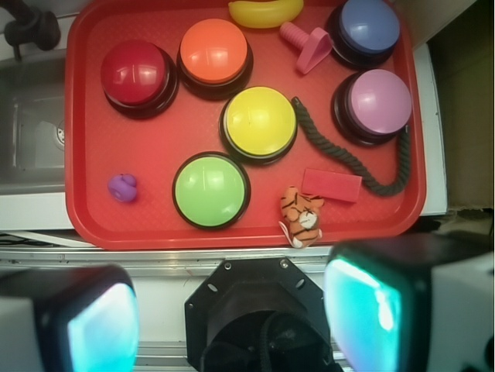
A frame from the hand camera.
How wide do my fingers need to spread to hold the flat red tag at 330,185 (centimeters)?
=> approx. 3.0 cm
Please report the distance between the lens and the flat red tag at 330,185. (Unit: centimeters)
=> approx. 28.3 cm
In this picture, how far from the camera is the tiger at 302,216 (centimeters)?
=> approx. 25.7 cm
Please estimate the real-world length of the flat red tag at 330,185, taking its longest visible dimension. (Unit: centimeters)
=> approx. 6.2 cm
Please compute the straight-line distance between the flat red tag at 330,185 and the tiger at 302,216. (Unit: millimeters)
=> approx. 57 mm
